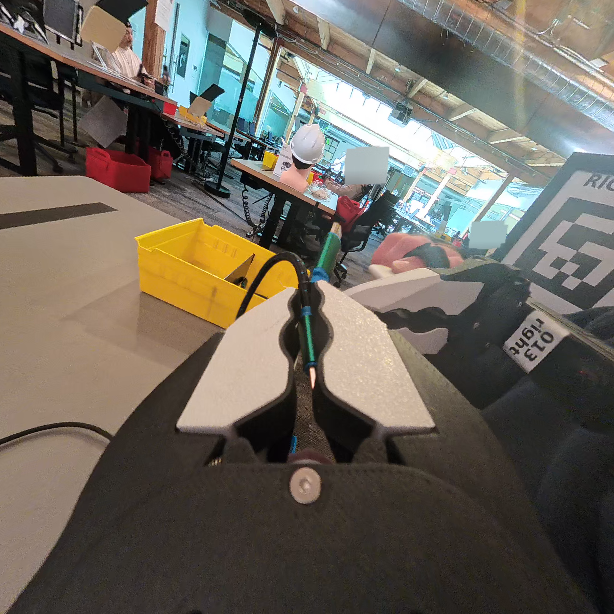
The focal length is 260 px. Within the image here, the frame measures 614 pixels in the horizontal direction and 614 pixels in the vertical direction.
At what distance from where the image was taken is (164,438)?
6.1 centimetres

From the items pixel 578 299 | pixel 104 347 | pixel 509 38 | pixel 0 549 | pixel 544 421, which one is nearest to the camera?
pixel 0 549

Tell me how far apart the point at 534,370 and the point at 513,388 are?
0.167 meters

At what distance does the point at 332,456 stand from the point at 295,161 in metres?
1.730

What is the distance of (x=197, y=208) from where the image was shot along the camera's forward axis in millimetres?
2928

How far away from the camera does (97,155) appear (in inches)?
86.87

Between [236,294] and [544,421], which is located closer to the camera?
[544,421]

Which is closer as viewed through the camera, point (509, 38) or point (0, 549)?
point (0, 549)

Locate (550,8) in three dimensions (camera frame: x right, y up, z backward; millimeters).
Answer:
(2546, 3122, -2697)

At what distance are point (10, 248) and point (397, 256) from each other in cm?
60.3

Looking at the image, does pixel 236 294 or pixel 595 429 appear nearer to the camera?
pixel 595 429

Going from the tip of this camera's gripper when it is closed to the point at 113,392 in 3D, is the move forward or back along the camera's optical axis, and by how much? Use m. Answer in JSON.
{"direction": "forward", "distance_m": 0.169}

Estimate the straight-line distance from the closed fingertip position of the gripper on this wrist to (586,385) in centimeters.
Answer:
17.6

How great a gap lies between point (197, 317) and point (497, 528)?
0.494 meters

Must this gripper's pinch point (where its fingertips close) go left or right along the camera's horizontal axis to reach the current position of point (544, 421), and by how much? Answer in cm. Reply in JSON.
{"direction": "right", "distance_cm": 23.0}

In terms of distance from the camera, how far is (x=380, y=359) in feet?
0.267

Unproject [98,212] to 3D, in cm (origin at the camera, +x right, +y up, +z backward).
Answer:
(-50.9, 23.1, -62.7)

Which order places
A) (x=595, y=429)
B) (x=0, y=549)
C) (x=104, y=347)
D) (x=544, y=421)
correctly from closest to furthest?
(x=595, y=429) → (x=0, y=549) → (x=544, y=421) → (x=104, y=347)

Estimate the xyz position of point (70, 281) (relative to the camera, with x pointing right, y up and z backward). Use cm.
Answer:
(-38.6, 4.1, -41.9)

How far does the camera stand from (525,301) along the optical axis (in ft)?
0.639

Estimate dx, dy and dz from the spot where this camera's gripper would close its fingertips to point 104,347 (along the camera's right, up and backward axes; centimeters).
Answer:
(-27.9, -6.6, -21.2)

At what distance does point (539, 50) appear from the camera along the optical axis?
2.646 meters

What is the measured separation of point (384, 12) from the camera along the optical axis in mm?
3066

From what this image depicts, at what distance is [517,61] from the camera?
107.57 inches

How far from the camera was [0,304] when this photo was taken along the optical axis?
1.120 ft

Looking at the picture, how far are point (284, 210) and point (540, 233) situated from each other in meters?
4.285

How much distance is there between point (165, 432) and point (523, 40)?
437.4cm
